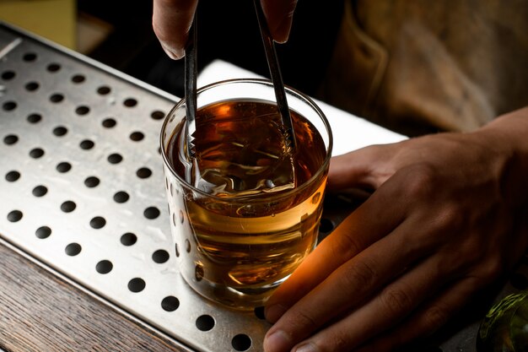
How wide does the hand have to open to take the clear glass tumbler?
7.8 centimetres.

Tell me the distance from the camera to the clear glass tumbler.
49.5 centimetres.

